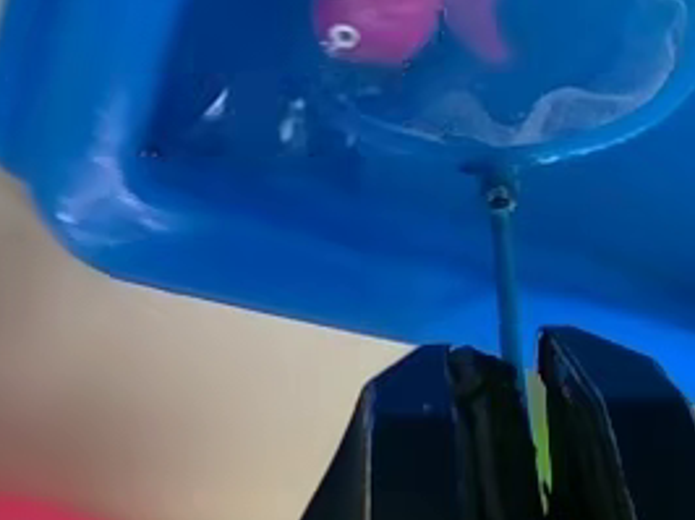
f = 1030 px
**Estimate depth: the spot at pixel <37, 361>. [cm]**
Approximately 17.9 cm.

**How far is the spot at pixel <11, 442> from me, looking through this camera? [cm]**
Approximately 18.0 cm.

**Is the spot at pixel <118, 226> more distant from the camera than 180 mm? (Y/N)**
N

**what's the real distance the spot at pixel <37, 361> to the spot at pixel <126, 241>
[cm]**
Around 7.5 cm, point to point.

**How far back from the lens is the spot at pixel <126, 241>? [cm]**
Maybe 11.2 cm.

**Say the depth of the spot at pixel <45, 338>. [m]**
Around 0.178 m.

